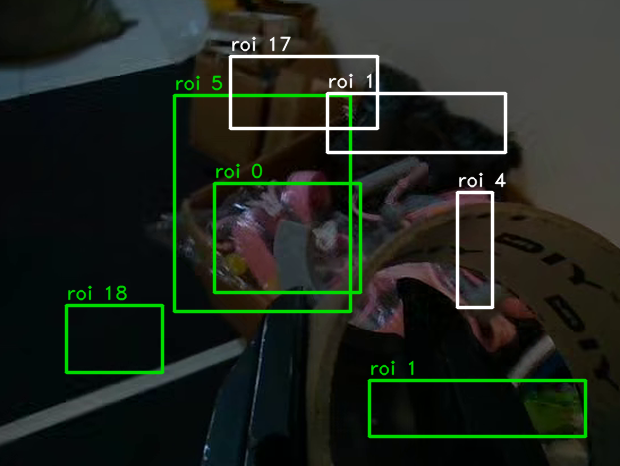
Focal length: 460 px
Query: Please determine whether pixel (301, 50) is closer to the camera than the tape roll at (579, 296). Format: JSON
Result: {"answer": false}
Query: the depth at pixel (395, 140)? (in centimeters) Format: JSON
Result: {"answer_cm": 74.1}
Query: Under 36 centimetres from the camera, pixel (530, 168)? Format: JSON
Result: {"answer": false}
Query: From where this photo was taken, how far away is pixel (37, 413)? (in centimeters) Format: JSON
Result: {"answer_cm": 86.1}
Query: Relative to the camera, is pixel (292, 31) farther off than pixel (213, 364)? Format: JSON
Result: {"answer": true}
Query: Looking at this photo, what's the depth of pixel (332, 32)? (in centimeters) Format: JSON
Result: {"answer_cm": 109.4}
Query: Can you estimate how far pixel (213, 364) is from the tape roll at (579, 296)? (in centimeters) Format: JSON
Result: {"answer_cm": 87.0}
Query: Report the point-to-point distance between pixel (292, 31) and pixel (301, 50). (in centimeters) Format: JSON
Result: {"answer_cm": 5.4}
